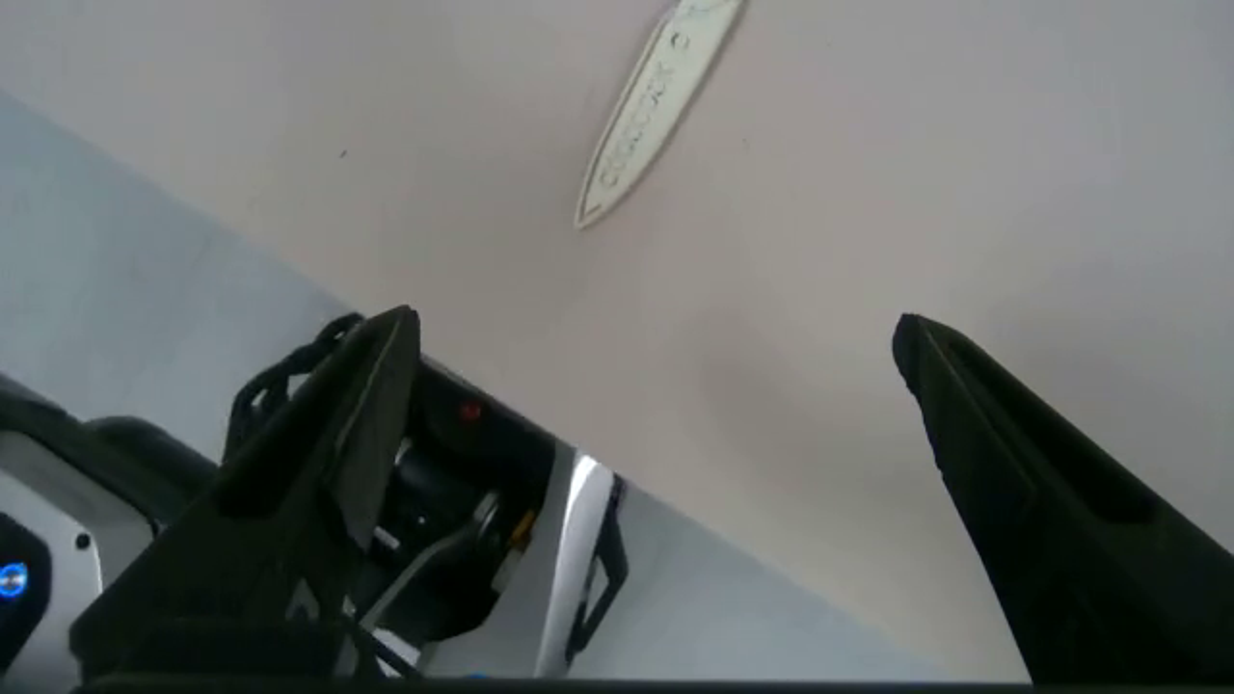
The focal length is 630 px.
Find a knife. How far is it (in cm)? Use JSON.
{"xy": [656, 97], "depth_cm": 27.8}
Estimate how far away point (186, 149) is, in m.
0.307
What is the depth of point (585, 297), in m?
0.281
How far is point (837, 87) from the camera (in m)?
0.272
